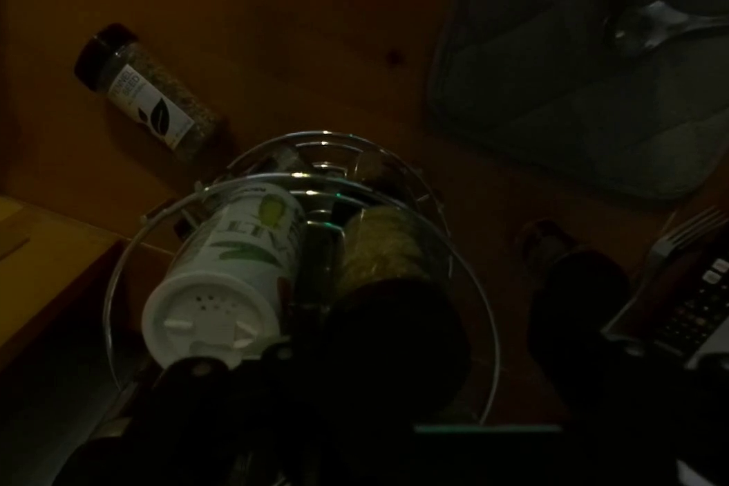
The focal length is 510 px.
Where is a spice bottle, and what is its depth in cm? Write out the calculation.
Location: (119, 71)
Edge pixels: (127, 114), (166, 70)
Size in the image = √((166 - 127)² + (114 - 70)²) = 59 px
Physical size ≈ 3.8 cm
Distance = focal length · physical size / size in the image = 510 · 3.8 / 59 = 32.8 cm
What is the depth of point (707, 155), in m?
0.344
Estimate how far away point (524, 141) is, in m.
0.350
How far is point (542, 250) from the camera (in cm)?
33.1
